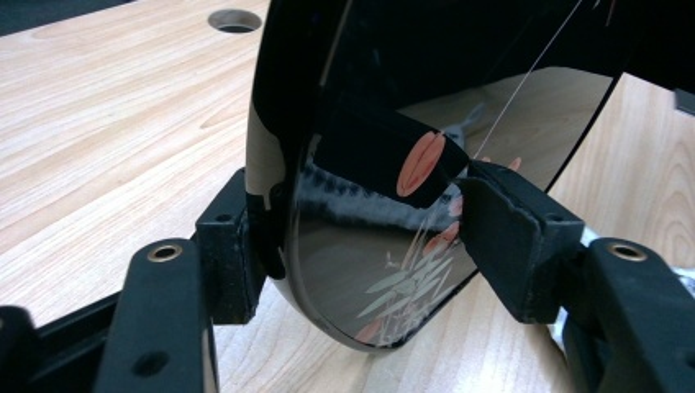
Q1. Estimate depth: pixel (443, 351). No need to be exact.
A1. It's roughly 17 centimetres from the lens.

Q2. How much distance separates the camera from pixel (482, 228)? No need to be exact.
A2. Its depth is about 9 centimetres.

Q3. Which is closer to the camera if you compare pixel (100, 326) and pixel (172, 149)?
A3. Pixel (100, 326) is closest.

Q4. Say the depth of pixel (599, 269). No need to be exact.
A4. Approximately 6 centimetres.

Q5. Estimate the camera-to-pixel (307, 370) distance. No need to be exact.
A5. Roughly 15 centimetres.

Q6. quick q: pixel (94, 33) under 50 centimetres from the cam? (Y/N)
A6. Y

